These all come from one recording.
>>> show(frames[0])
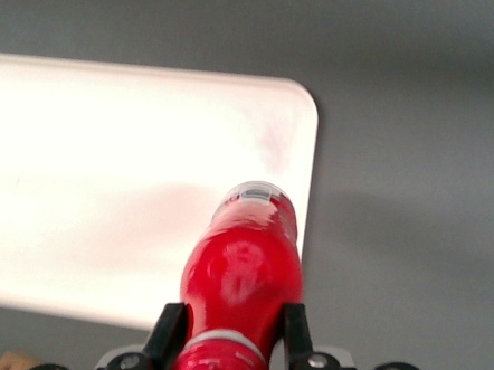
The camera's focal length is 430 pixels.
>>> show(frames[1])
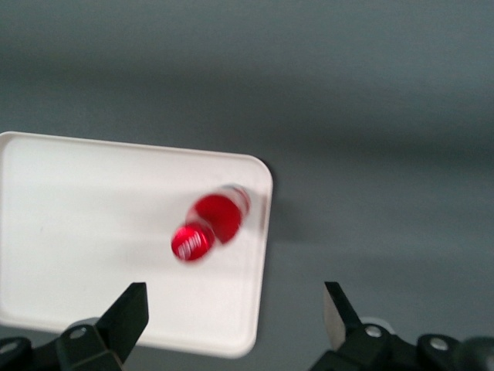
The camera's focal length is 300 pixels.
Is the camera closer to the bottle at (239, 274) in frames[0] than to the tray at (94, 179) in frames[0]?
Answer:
Yep
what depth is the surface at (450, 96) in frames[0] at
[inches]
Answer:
From the look of it, the surface at (450, 96) in frames[0] is 15.7 in from the camera.
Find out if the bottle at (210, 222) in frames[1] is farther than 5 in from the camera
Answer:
Yep
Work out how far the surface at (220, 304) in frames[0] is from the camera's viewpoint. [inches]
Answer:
The surface at (220, 304) in frames[0] sits 5.5 in from the camera.
